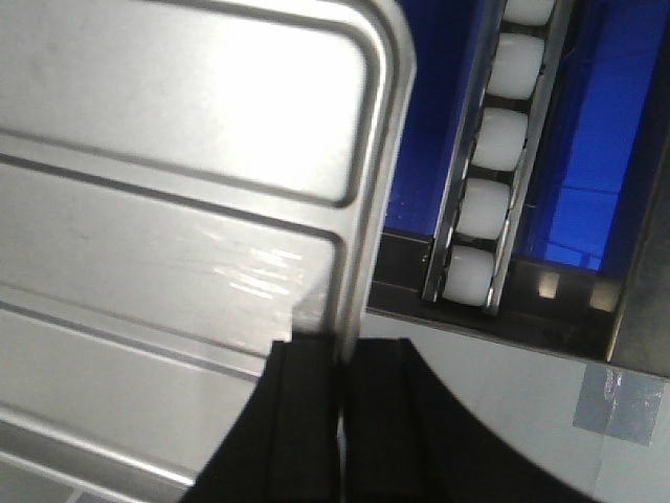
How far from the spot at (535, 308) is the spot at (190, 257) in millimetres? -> Estimated: 225 mm.
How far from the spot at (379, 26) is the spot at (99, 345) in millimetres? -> Estimated: 109 mm.
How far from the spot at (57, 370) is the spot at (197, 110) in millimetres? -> Estimated: 86 mm.
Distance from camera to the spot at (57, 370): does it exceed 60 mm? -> yes
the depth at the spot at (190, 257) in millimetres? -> It's roughly 127 mm from the lens.
